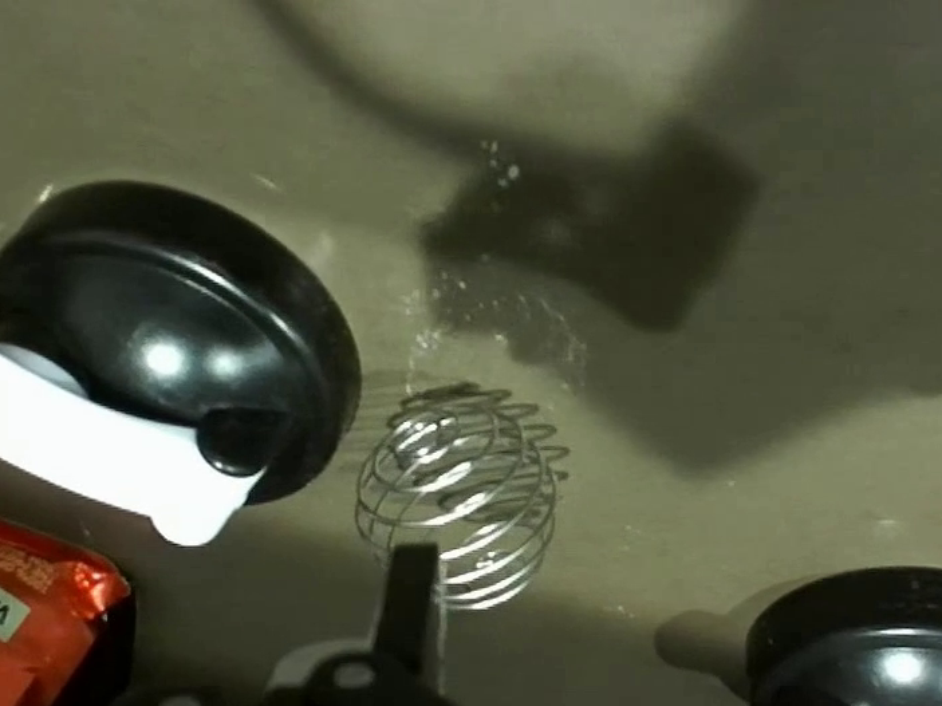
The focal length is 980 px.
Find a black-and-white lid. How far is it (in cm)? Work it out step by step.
Location: (168, 336)
Endpoints: (85, 496), (229, 209)
Span in the image = √((229 - 85)² + (496 - 209)²) = 321 px
Actual span ≈ 8.1 cm
Depth = focal length · actual span / span in the image = 980 · 8.1 / 321 = 24.7 cm
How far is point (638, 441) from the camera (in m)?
0.271
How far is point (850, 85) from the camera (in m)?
0.190
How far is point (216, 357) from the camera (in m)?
0.238
